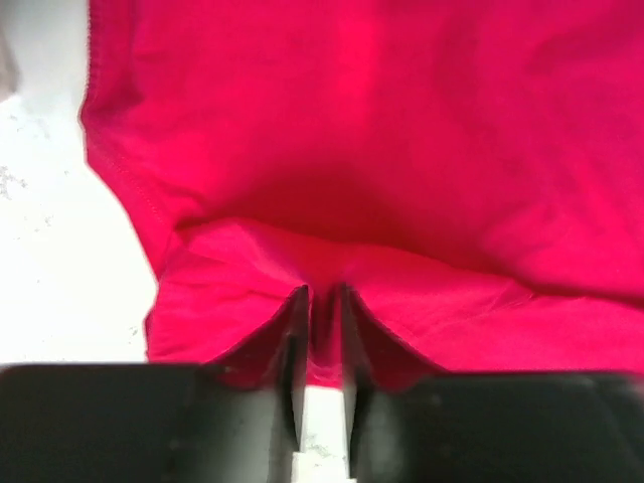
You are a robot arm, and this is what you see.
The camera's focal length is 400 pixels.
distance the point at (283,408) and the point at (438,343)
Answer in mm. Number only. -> 217
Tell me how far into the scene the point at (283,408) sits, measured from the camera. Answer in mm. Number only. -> 65
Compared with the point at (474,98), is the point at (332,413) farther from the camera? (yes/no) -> Yes.
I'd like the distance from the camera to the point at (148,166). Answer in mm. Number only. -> 210
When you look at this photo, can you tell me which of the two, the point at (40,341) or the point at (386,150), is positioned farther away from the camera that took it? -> point at (40,341)
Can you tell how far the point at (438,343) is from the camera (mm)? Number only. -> 262
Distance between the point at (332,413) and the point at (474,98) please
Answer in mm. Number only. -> 269
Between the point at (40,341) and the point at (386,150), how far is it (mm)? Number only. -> 331
